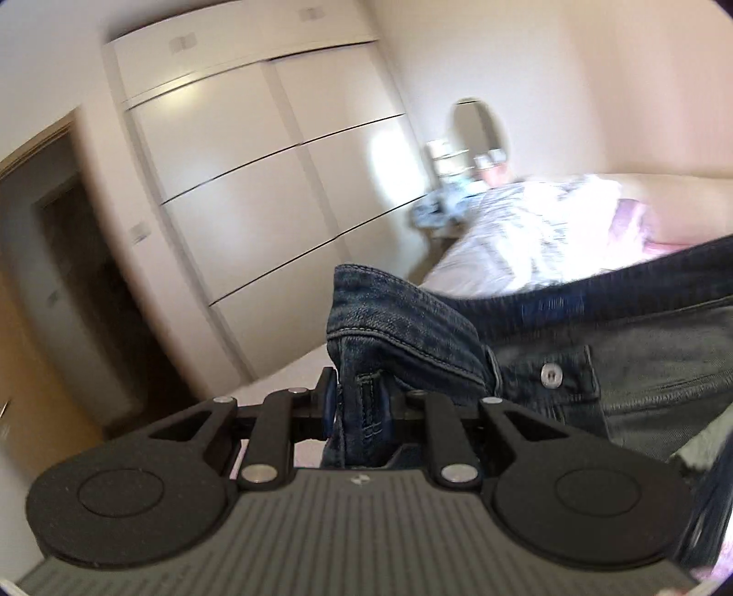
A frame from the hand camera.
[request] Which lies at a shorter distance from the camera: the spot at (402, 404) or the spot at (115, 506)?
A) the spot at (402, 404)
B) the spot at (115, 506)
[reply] B
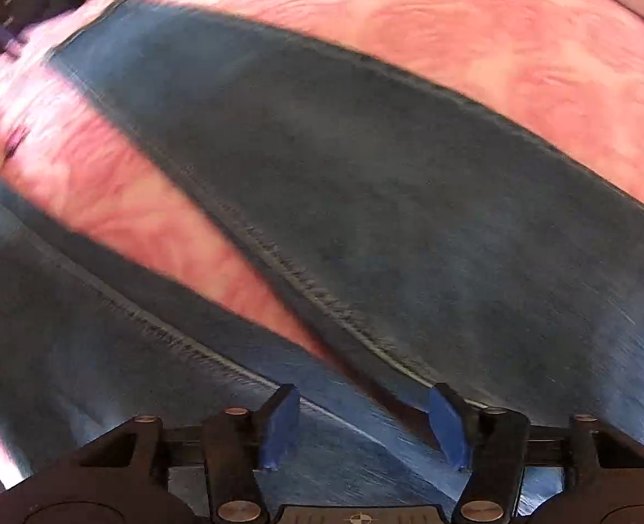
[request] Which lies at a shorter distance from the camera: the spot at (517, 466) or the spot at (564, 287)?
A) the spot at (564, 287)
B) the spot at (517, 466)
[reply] B
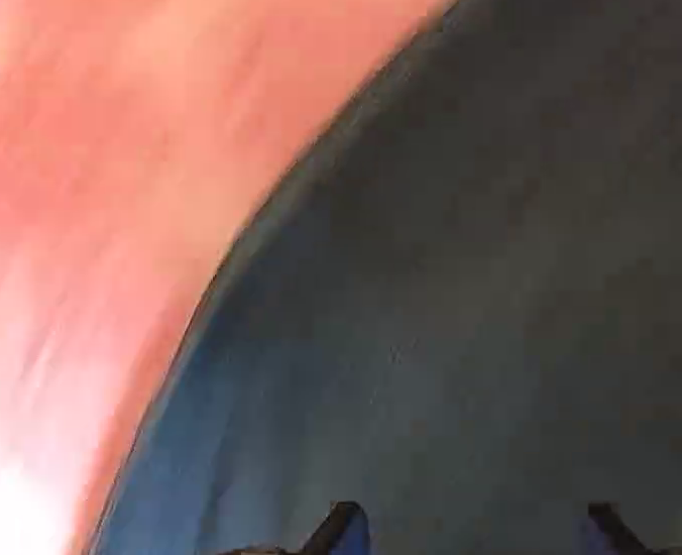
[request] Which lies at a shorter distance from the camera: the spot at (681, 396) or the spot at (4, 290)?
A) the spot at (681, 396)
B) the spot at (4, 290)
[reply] A
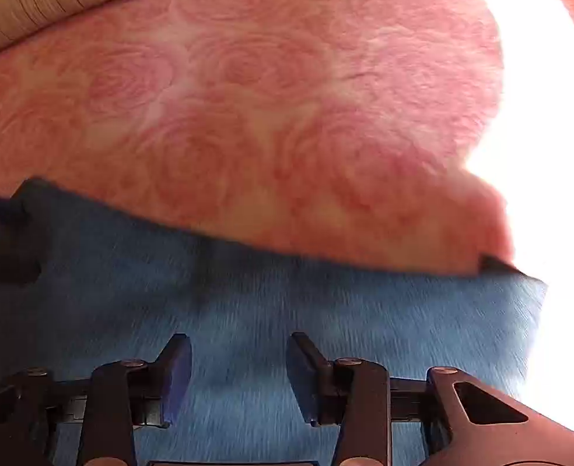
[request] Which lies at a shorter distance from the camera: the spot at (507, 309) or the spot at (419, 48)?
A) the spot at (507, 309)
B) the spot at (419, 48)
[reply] A
